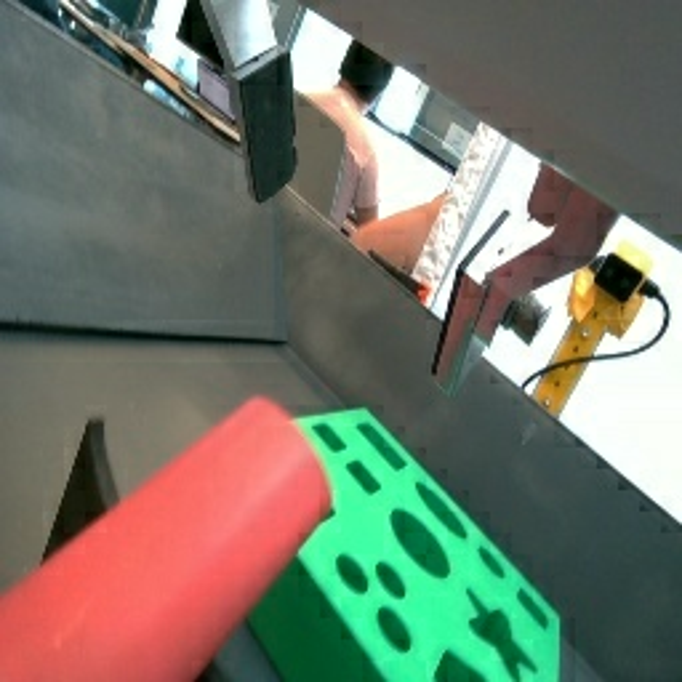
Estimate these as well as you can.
### Checking: how far is the spot at pixel 38,313 from my camera right now?
The depth is 31cm.

### Checking: how far is the spot at pixel 360,619 from my camera right now?
The depth is 22cm.

### Checking: how far is the spot at pixel 321,454 from my camera right now?
The depth is 33cm.

### Checking: how far is the spot at pixel 459,454 from my camera right now?
The depth is 52cm.

### Checking: how far is the spot at pixel 339,334 from my camera right now?
The depth is 59cm.

